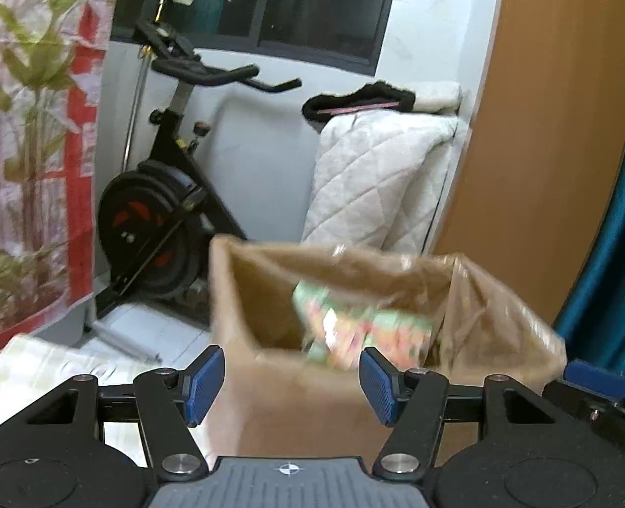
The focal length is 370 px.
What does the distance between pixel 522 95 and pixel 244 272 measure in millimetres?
561

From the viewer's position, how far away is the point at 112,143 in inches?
51.16

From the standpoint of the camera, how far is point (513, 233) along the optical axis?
0.62m

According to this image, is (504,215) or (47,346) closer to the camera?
(47,346)

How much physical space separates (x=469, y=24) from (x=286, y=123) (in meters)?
0.74

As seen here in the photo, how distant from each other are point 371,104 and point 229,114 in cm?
63.9

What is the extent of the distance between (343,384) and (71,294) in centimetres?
102.7

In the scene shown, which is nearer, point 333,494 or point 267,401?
point 333,494

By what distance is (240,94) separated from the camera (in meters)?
1.27

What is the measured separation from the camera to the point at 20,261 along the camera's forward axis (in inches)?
27.86

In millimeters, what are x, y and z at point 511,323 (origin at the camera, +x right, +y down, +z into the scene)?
(207, 70, 341)

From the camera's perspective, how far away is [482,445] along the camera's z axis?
0.201 feet

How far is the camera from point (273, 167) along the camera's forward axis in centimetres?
132.4

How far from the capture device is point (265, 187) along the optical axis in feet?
4.46

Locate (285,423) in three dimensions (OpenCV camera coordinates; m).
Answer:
(-0.015, 0.094, 0.192)

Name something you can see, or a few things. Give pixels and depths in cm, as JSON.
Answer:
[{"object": "white quilted cushion", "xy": [378, 179], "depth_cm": 77.5}, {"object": "wooden panel", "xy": [561, 105], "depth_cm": 51.7}, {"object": "open brown cardboard box", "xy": [298, 407], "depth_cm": 18.8}, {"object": "exercise bike", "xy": [169, 209], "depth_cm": 112.4}]

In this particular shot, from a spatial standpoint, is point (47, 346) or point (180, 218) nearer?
point (47, 346)

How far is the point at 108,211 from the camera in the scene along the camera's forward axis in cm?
122.2
